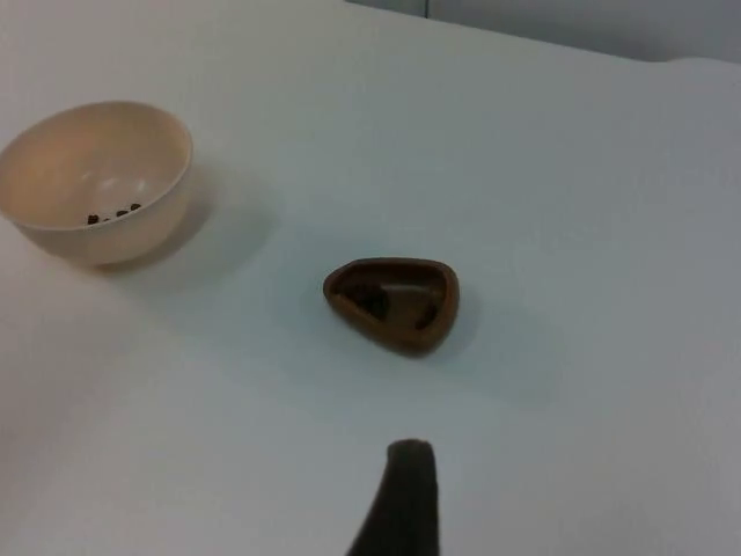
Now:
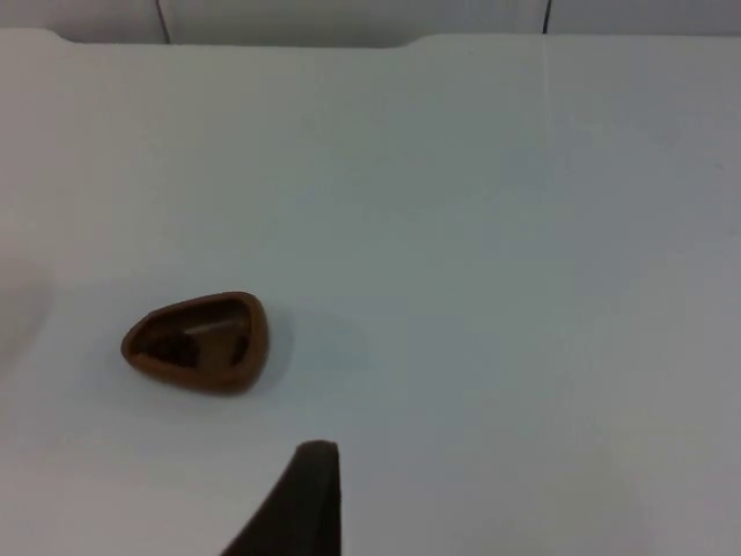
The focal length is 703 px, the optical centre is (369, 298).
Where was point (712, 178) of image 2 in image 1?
out of view
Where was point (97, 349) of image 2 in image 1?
[302, 281]
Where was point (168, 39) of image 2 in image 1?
[427, 14]
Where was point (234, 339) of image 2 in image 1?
[424, 305]
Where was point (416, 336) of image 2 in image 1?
[603, 350]
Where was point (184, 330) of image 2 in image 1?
[381, 284]
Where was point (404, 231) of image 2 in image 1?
[616, 245]
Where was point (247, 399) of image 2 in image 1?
[424, 363]
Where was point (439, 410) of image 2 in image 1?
[610, 428]
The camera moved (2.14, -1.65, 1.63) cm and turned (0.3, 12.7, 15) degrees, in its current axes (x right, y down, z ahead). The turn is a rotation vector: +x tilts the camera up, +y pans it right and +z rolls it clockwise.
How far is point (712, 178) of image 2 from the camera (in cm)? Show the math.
Match in image 1: out of view, so can't triangulate
Depth by eye ≈ 57.0 cm
